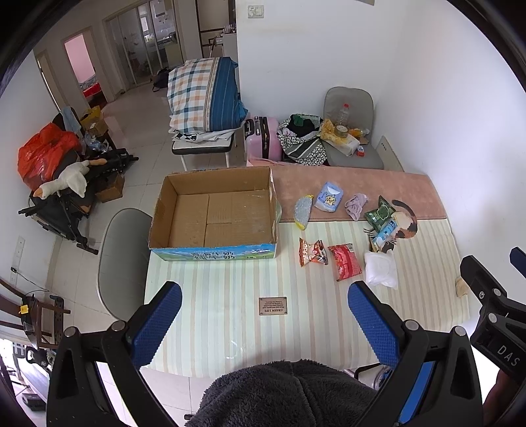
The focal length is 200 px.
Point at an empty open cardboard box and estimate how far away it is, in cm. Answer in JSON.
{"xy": [213, 213], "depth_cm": 61.6}
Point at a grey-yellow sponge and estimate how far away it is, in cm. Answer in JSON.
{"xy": [303, 210], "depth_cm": 59.9}
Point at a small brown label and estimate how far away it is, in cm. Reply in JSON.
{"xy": [273, 306], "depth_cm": 49.5}
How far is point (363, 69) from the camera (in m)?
0.881
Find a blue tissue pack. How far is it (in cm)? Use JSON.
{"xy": [328, 196], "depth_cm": 62.7}
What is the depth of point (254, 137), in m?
1.154
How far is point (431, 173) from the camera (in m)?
0.723
